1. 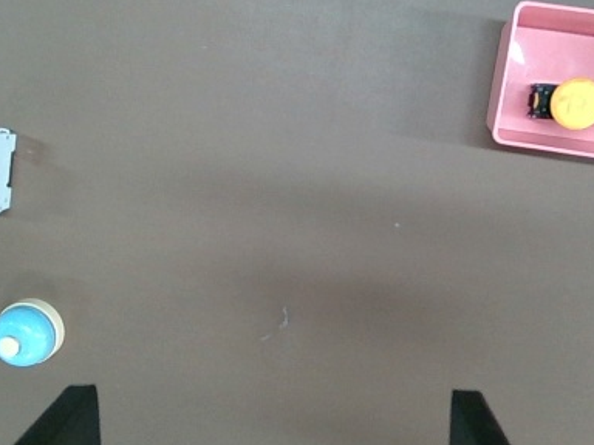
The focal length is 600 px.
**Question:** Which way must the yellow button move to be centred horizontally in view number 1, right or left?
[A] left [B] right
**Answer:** A

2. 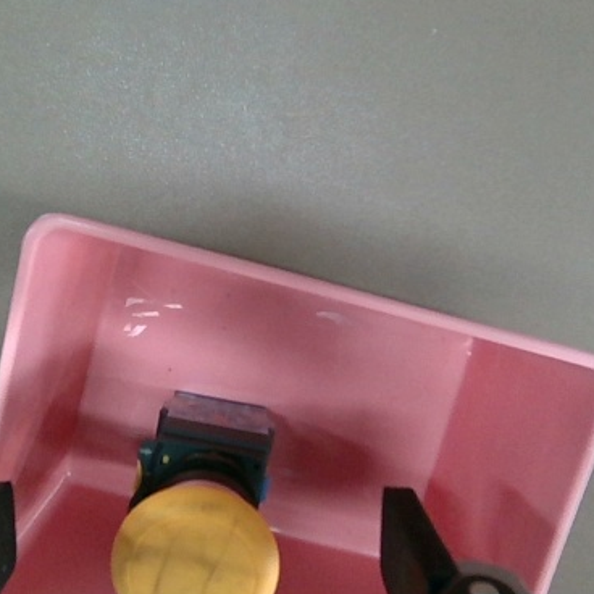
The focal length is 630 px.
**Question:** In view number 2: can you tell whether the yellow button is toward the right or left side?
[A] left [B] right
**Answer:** A

